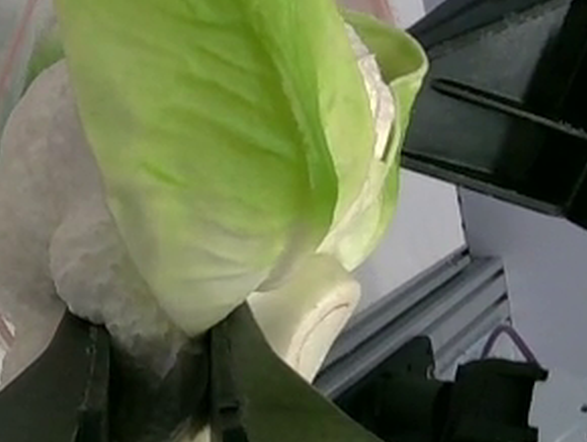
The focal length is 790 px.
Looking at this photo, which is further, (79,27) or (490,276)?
(490,276)

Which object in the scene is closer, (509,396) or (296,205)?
(296,205)

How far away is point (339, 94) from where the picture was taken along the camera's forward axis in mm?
116

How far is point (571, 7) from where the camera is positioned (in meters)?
0.220

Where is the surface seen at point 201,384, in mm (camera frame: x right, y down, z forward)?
(-15, 26, 126)

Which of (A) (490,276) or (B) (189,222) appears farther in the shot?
(A) (490,276)

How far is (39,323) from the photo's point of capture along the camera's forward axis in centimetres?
13.0

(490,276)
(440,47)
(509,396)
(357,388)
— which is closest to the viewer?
(440,47)

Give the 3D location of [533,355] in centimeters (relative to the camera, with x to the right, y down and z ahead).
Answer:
(27.5, 15.6, 96.7)

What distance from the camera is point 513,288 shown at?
0.959m

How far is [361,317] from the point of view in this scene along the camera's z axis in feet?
2.353

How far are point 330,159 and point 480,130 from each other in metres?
0.125

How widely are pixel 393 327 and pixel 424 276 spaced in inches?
3.78

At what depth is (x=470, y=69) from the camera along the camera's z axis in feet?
0.708

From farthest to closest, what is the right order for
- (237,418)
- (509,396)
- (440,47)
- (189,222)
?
(509,396) > (440,47) > (189,222) > (237,418)

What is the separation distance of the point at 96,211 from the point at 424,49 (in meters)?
0.117

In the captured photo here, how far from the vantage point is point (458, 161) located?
0.745ft

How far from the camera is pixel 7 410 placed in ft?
0.269

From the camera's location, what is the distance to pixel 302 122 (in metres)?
0.104

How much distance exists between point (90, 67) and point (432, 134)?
0.137 metres

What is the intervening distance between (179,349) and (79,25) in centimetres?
5.2

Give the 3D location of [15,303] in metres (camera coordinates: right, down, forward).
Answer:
(-0.049, 0.014, 0.134)

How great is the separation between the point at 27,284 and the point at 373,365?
59.0 centimetres
